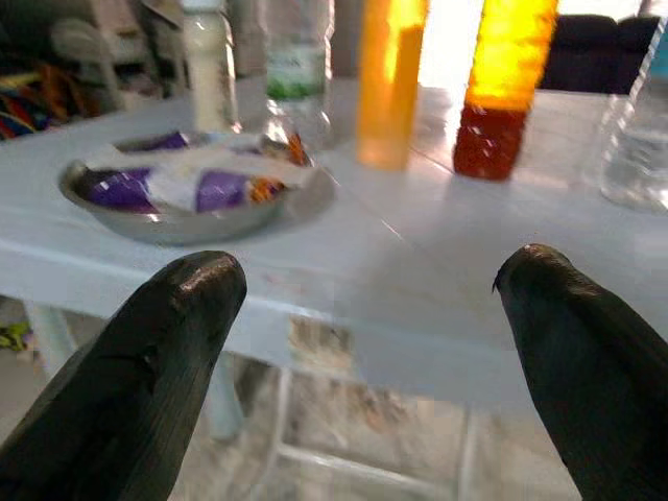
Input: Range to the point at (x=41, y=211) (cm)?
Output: 28.0 centimeters.
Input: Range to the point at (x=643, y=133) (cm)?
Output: 31.7 centimeters.
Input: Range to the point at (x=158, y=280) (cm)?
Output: 7.8 centimeters.
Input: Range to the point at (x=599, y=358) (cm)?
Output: 6.6 centimeters.
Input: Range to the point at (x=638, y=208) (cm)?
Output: 32.2 centimeters.
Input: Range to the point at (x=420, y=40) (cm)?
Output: 32.9 centimeters.
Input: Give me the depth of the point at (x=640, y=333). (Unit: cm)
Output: 6.5 centimeters.
